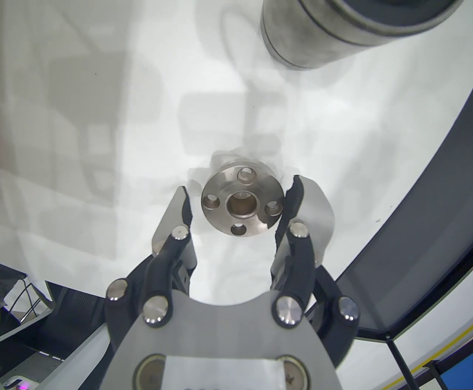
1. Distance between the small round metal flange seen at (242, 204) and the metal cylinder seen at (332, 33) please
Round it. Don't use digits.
Four inches.
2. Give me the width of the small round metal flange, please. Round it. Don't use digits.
Two inches.
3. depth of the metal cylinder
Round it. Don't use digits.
Two inches.
